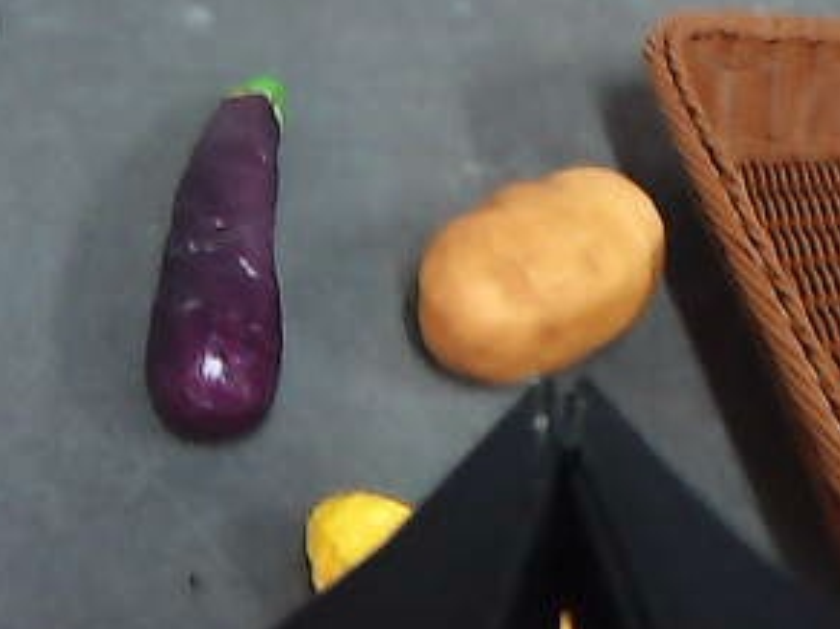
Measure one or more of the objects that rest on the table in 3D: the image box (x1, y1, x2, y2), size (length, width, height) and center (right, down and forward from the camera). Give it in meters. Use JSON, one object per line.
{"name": "purple eggplant", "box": [144, 78, 283, 439], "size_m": [0.145, 0.036, 0.040], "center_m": [-0.064, -0.023, 0.438]}

